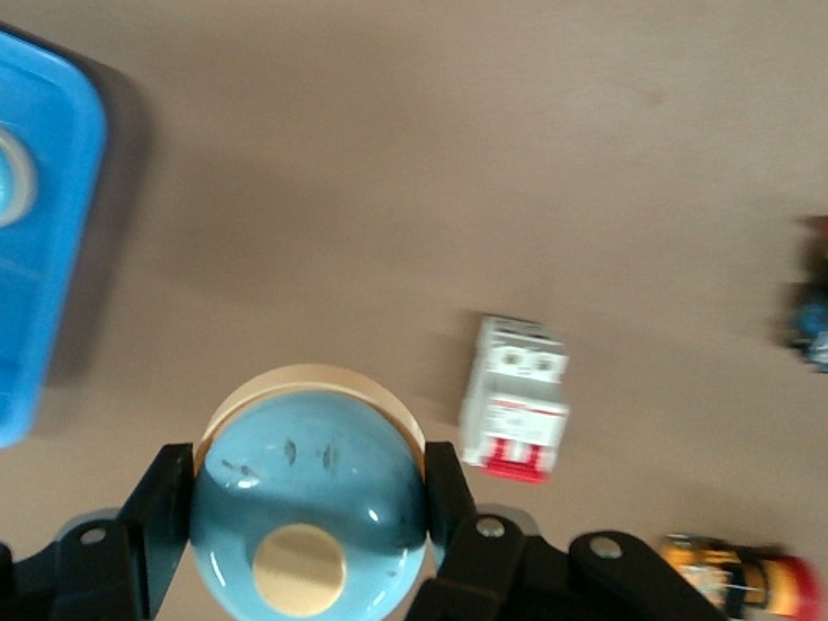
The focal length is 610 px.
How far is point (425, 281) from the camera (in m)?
0.356
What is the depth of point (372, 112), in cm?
33.2
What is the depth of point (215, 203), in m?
0.358
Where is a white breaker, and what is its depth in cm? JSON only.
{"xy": [515, 392], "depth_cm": 30.6}
